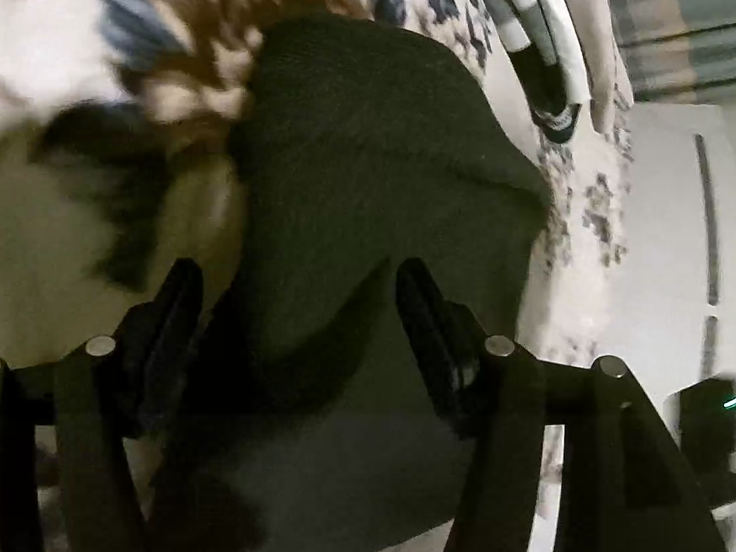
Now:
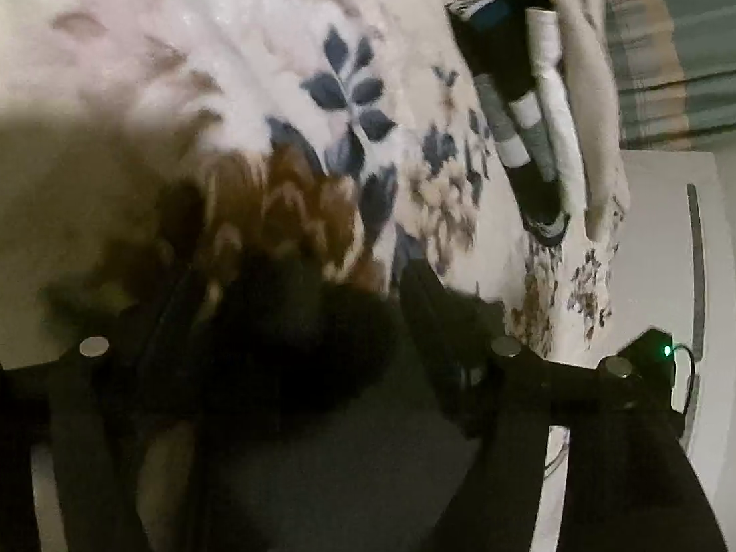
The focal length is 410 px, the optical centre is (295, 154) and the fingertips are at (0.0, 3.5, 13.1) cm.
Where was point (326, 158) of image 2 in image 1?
out of view
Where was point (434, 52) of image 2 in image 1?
out of view
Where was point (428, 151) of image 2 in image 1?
[432, 0]
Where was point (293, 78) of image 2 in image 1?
out of view
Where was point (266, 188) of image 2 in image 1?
out of view
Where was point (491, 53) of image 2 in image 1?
out of view
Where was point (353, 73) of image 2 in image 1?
out of view
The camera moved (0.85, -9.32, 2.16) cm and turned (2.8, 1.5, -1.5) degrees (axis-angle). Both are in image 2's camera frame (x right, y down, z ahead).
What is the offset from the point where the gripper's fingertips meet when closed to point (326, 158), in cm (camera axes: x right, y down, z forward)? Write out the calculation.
In image 1: out of view, so can't triangulate
Depth ≈ 19.1 cm
Right of the camera = (x − centre x) × depth ÷ focal length = (326 − 295) × 19.1 ÷ 410 = 1.4 cm
Down from the camera = (y − centre y) × depth ÷ focal length = (158 − 154) × 19.1 ÷ 410 = 0.2 cm
Offset = (right, down, depth) − fingertips = (1.4, 0.2, 19.1) − (0.0, 3.5, 13.1) = (1.4, -3.3, 6.0) cm
Would the fingertips close on that exact spot? no
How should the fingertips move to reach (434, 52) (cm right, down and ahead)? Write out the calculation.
In image 1: out of view, so can't triangulate
Depth ≈ 27.7 cm
Right of the camera ≈ 10.0 cm
Down from the camera ≈ -7.4 cm
Offset = (right, down, depth) − fingertips = (10.0, -7.4, 27.7) − (0.0, 3.5, 13.1) = (10.0, -10.9, 14.6) cm
Would the fingertips close on that exact spot? no
